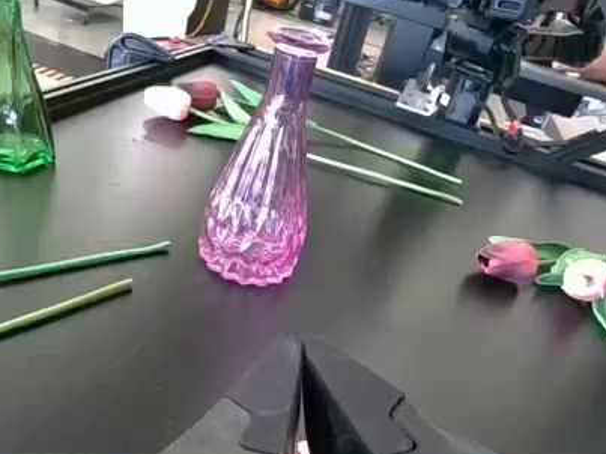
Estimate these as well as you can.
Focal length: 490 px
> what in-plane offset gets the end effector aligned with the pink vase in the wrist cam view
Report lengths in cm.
0.8 centimeters left, then 1.0 centimeters up.
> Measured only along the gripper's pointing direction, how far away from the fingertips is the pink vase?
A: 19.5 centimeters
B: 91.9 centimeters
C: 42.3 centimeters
A
